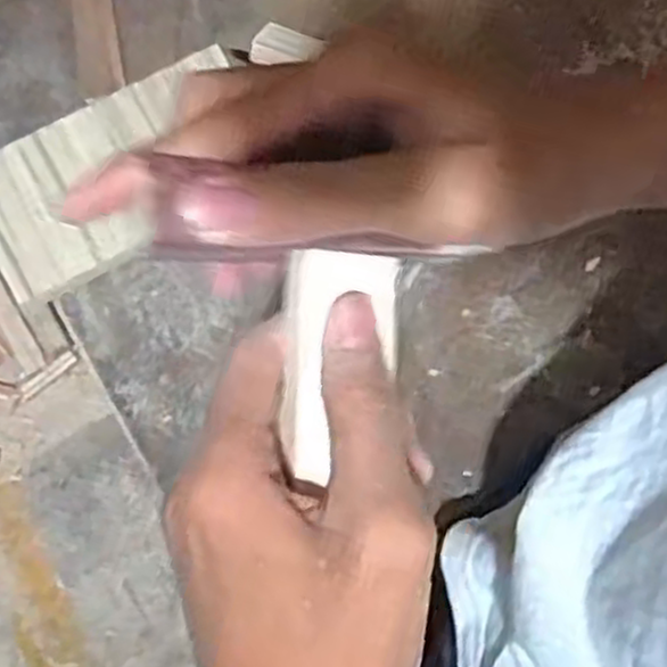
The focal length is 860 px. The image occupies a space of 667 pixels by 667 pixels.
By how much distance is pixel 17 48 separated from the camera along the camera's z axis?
643 millimetres

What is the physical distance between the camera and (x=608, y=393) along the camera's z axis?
58.2cm

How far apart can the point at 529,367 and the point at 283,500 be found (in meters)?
0.379

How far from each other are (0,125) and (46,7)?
103mm

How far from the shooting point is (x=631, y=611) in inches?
13.84

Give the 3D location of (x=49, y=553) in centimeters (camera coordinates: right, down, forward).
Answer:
(-19.8, 15.3, 59.3)

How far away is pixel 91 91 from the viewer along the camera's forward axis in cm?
64.3

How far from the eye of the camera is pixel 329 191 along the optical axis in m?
0.223

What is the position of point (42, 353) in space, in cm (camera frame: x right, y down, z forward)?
(-21.3, 1.4, 61.9)

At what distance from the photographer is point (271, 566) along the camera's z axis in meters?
0.218

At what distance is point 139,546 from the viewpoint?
1.955ft

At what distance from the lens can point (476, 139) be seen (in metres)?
0.225

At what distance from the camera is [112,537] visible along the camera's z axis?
1.964ft

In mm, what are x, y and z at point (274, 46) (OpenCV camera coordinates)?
(-43, -208, 618)
